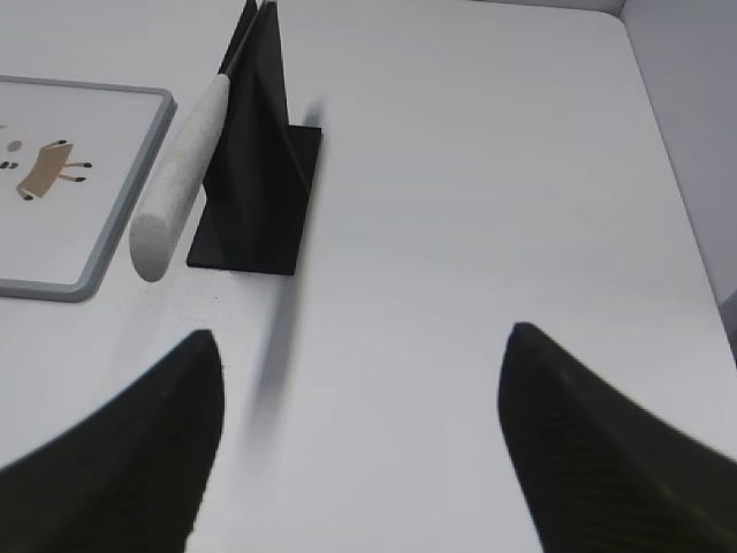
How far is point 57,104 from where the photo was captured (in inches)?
19.46

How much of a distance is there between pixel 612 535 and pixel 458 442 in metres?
0.28

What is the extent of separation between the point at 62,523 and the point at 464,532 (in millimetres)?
293

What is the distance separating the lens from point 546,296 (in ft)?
1.32

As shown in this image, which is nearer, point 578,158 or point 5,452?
point 5,452

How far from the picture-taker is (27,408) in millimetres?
343

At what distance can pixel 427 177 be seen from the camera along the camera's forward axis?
46.8 centimetres

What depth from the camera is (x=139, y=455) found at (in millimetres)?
77

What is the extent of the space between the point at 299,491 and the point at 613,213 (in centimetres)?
31.4

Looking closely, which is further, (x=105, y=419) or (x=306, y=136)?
(x=306, y=136)

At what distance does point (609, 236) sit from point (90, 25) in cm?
52.7

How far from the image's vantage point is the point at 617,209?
0.46 meters

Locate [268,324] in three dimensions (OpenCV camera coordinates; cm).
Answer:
(-6.9, 4.7, 38.3)

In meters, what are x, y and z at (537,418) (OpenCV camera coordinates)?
(0.029, 0.029, 0.100)

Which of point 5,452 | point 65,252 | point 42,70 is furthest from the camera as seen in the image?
point 42,70

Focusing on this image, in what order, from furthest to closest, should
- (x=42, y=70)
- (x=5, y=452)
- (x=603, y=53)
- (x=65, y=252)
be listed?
(x=603, y=53) > (x=42, y=70) > (x=65, y=252) > (x=5, y=452)

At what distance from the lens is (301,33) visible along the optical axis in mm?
576

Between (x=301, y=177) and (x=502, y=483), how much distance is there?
254 mm

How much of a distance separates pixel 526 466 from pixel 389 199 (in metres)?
0.36

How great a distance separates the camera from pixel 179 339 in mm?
374

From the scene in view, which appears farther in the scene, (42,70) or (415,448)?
(42,70)

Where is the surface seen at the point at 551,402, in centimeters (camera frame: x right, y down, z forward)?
(3.0, 2.5, 9.5)

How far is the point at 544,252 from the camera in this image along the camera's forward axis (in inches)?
16.78
